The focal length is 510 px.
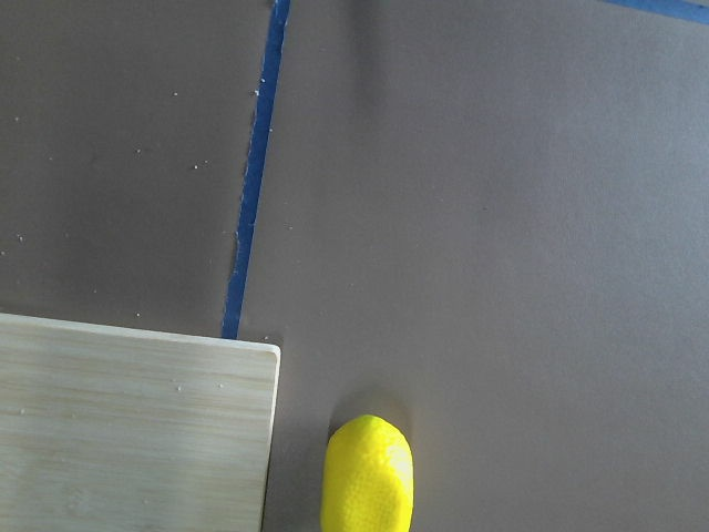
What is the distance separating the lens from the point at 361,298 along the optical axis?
0.319 metres

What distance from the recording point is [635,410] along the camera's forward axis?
0.335 meters

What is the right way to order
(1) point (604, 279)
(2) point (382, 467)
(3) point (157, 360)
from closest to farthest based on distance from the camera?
(2) point (382, 467) < (3) point (157, 360) < (1) point (604, 279)

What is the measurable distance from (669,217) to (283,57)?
0.261m

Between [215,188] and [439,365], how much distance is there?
0.177 metres

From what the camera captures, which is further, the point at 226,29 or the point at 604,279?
the point at 604,279

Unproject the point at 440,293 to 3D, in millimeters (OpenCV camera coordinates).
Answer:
(53, 18, 322)

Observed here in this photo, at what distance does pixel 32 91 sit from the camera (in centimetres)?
29.9

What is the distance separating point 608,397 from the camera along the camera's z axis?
334 mm

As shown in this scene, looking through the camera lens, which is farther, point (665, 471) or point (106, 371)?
point (665, 471)

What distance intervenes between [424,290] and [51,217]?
23.0 centimetres

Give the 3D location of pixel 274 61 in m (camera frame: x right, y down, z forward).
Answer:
(-0.048, -0.120, 0.304)

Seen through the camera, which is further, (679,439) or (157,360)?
(679,439)

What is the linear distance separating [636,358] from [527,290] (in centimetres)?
8.6

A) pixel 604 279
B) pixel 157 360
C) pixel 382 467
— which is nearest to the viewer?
pixel 382 467

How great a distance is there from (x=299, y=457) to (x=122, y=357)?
0.125m

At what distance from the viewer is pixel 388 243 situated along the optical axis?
1.041ft

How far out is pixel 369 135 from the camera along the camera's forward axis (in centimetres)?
31.1

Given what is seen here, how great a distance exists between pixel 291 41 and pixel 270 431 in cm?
23.6

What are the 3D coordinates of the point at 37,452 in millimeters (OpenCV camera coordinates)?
(-191, 113, 305)

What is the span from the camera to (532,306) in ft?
1.069

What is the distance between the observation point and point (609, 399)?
334mm

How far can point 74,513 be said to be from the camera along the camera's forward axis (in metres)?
0.310
